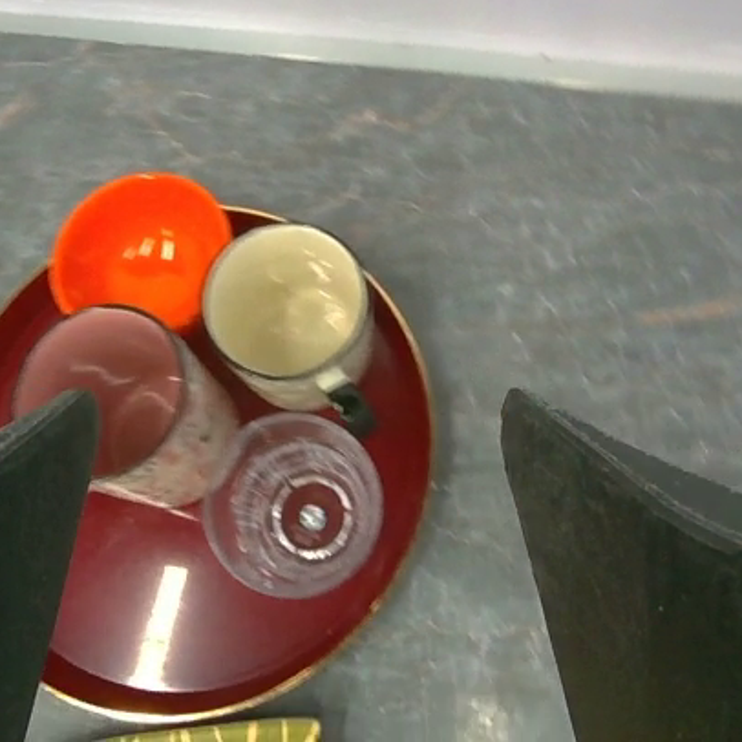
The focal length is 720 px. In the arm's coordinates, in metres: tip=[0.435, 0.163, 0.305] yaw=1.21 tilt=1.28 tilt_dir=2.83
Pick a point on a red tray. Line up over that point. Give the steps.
Red tray: at (401, 410)
Going straight down, the gripper lands at: (366, 527)
Error right in the image ≈ 0.020 m
Error up in the image ≈ 0.071 m
Image right, in the arm's axes = (cos(yaw), sin(yaw)) = (cos(1.21), sin(1.21)) = (0.353, 0.936)
Image up, in the arm's axes = (-sin(yaw), cos(yaw)) = (-0.936, 0.353)
Move = error right * image right + error up * image up = 0.020 * (0.353, 0.936) + 0.071 * (-0.936, 0.353) = (-0.059, 0.044) m
Target = tip + move = (0.435, 0.163) + (-0.059, 0.044) = (0.376, 0.207) m
Length of the move = sqrt((-0.059)^2 + 0.044^2) = 0.074 m
Already lined up (within 0.02 m)? 0.074 >= 0.02, so no
